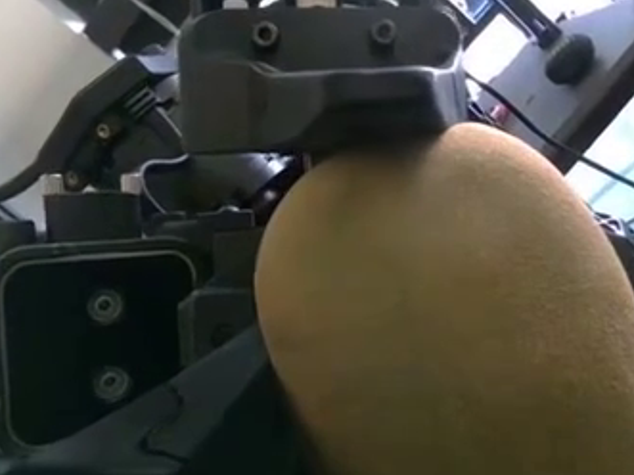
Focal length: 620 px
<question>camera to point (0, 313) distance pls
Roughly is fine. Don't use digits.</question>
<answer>One hundred fifty-two millimetres</answer>
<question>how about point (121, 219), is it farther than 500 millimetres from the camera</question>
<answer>No</answer>
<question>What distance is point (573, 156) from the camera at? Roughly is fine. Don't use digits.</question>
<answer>Eight hundred thirty-nine millimetres</answer>
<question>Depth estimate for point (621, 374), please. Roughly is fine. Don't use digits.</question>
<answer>Sixty-eight millimetres</answer>
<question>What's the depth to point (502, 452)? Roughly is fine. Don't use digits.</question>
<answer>Sixty-eight millimetres</answer>
